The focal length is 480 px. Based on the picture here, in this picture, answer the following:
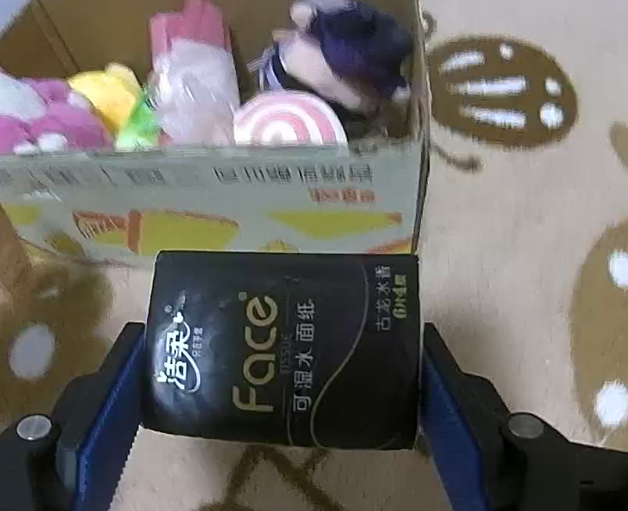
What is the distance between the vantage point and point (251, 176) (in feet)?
0.550

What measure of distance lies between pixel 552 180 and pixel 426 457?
16.9 cm

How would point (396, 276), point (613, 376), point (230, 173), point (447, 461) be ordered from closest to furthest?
point (447, 461) → point (396, 276) → point (230, 173) → point (613, 376)

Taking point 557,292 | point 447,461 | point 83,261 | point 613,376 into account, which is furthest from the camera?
point 83,261

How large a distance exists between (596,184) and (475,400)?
0.224 metres

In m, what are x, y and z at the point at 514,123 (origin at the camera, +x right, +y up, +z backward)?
(0.128, 0.081, -0.278)

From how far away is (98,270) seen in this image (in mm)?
266

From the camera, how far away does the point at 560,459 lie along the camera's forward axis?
68mm

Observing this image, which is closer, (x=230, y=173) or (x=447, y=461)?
(x=447, y=461)

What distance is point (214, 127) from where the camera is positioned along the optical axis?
23.3 centimetres

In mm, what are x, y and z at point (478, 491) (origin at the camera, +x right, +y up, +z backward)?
(27, -39, -69)

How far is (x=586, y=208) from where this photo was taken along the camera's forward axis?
0.244 meters

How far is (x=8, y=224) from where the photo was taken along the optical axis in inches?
8.90

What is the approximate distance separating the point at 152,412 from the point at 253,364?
0.085 ft

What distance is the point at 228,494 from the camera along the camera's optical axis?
0.657 feet

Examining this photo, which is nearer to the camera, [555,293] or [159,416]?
[159,416]

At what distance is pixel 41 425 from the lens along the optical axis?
0.233ft

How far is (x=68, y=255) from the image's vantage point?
26.0 cm

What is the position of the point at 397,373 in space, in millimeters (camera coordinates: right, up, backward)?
(18, -25, -101)

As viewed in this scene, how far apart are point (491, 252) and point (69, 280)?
242 mm

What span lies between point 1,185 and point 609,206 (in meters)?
0.323

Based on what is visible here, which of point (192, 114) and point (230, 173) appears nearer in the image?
point (230, 173)

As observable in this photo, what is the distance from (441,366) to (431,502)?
0.422ft
